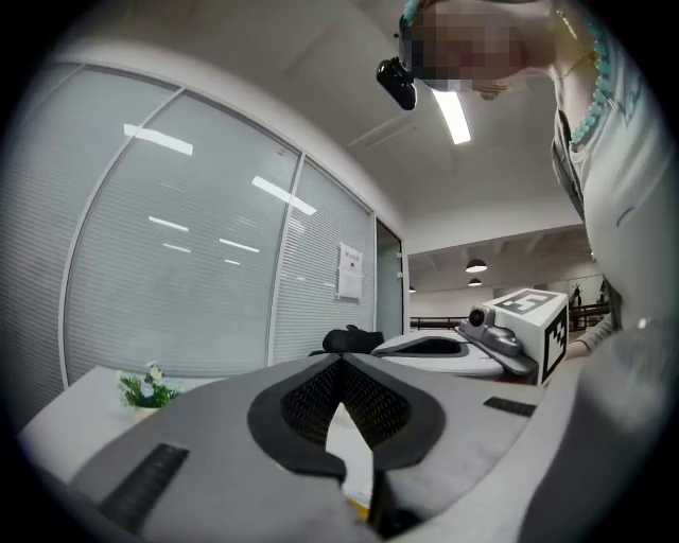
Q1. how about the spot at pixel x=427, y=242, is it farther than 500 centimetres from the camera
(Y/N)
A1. N

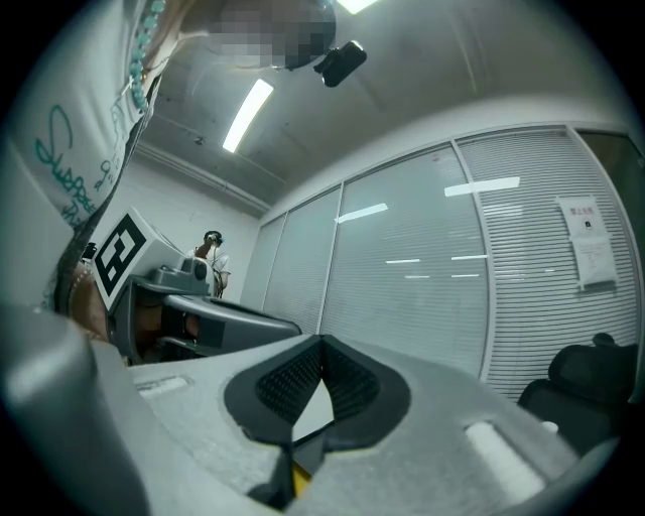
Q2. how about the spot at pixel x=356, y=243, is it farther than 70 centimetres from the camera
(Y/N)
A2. Y

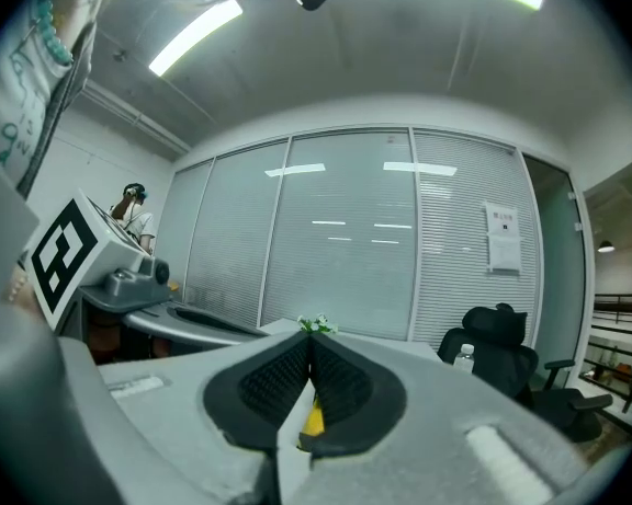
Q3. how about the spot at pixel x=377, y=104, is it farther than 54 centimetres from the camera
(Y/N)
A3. Y

